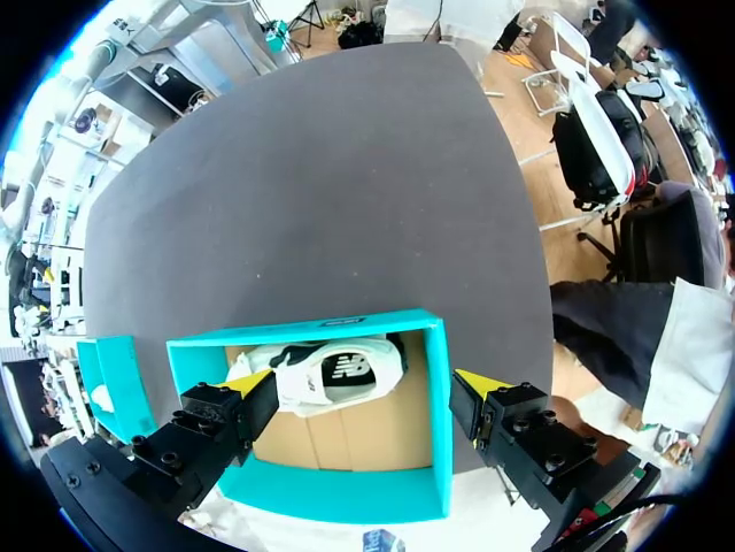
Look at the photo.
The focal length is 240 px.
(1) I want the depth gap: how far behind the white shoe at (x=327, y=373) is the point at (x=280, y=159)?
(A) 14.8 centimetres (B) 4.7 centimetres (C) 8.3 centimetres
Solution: C
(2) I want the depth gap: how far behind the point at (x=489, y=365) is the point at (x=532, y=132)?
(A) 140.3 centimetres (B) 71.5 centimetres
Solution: B
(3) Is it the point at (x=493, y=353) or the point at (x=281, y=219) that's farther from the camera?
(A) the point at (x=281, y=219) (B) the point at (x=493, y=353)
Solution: A
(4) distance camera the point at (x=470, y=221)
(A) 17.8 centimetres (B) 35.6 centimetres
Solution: B
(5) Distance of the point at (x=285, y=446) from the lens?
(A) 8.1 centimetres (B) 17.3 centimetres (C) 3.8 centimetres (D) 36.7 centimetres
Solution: D
